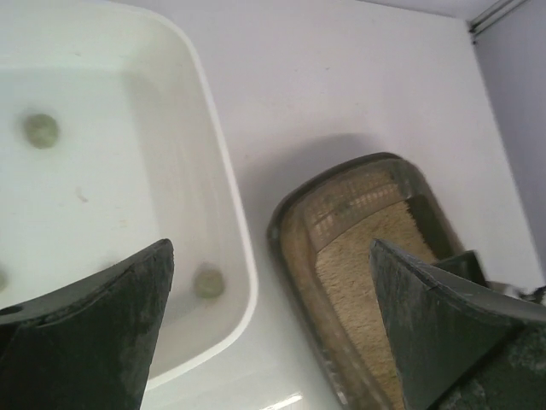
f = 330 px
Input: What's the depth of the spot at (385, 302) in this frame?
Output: It's 13 centimeters away.
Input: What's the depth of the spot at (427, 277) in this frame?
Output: It's 10 centimeters away.
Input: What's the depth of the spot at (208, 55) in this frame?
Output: It's 45 centimeters away.
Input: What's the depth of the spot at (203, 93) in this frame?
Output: It's 34 centimeters away.
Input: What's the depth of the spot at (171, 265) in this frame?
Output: It's 15 centimeters away.
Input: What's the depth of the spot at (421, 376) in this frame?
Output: It's 10 centimeters away.
